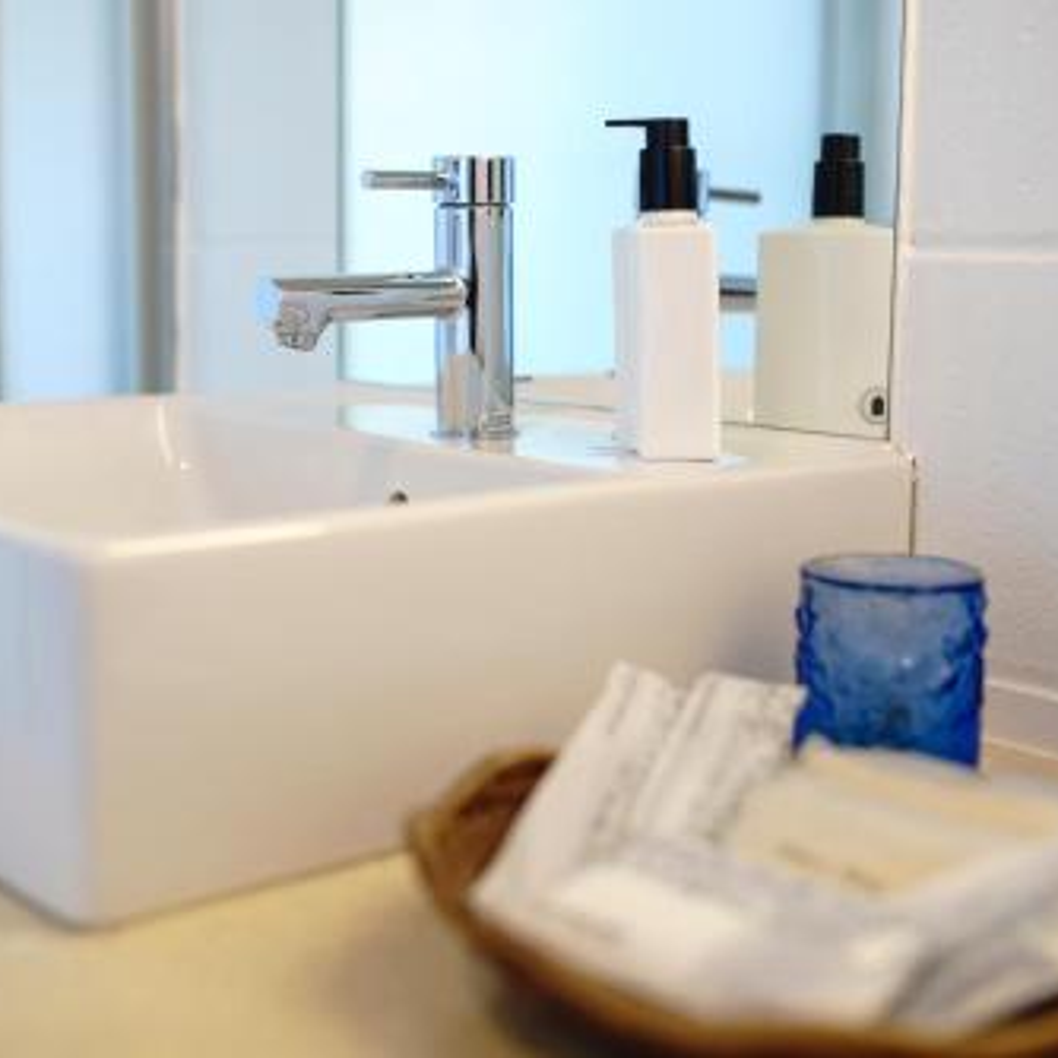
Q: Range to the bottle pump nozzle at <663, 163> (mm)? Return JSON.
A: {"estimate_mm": 1327}
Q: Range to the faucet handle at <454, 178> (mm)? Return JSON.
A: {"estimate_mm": 1456}
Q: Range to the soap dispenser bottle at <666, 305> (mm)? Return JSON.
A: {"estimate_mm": 1336}
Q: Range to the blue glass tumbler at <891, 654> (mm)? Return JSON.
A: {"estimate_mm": 1167}
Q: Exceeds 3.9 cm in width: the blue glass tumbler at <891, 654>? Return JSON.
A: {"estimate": true}
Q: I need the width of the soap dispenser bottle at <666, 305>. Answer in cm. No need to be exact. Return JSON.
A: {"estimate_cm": 5}
